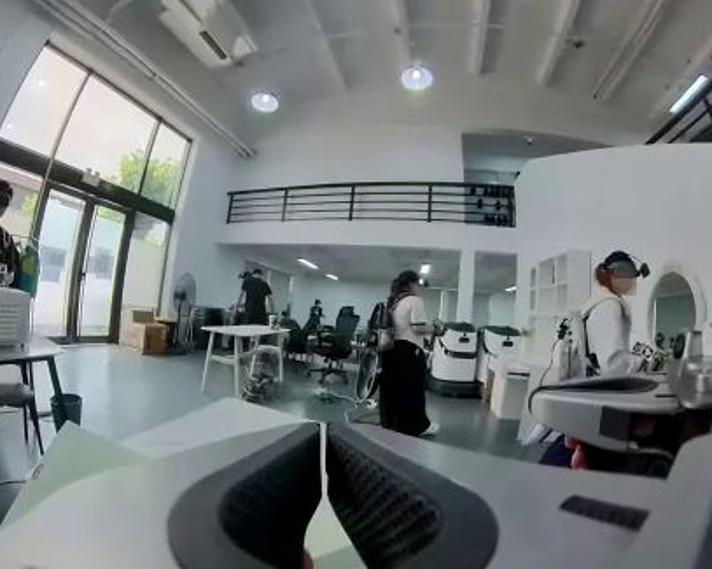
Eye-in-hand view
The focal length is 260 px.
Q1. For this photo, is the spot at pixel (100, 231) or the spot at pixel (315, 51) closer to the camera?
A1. spot at pixel (100, 231)

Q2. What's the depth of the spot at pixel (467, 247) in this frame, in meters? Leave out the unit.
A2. 5.86

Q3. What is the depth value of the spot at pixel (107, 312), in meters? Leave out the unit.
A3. 4.23

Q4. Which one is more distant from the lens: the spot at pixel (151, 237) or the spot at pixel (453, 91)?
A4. spot at pixel (453, 91)

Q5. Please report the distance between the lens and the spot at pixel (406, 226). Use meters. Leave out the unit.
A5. 6.21

